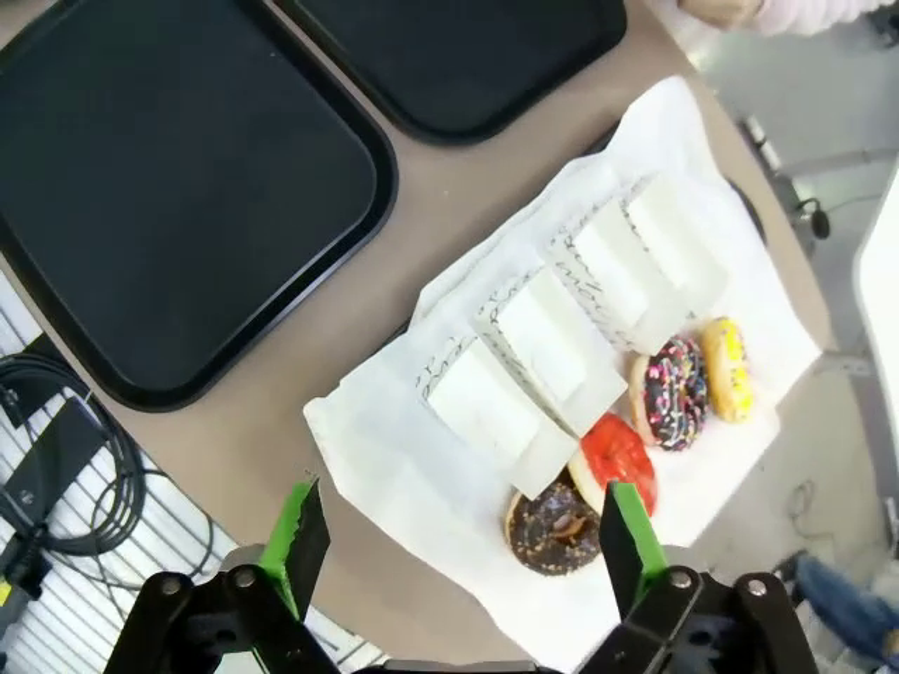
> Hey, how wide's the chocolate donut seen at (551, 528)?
Best guess: 5.9 cm.
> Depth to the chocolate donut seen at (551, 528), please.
31.6 cm, roughly.
